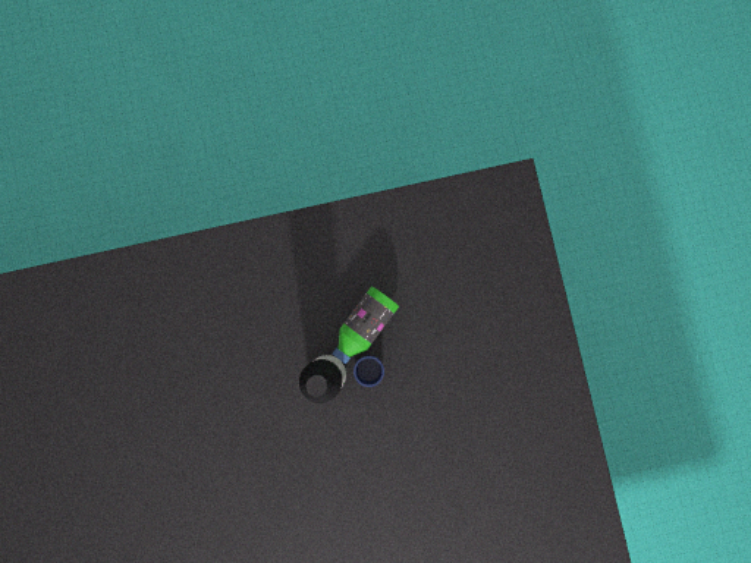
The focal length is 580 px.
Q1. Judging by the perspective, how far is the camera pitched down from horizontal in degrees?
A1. 86 deg.

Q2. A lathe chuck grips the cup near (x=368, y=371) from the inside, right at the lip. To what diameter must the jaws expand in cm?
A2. 4.6 centimetres.

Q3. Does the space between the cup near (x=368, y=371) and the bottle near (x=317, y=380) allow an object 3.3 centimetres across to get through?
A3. No.

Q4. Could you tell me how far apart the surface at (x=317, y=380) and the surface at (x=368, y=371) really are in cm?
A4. 21.5 centimetres.

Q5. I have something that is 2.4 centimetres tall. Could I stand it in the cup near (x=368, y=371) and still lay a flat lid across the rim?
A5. Yes.

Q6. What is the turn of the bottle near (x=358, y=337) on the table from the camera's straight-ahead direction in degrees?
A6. 36 deg.

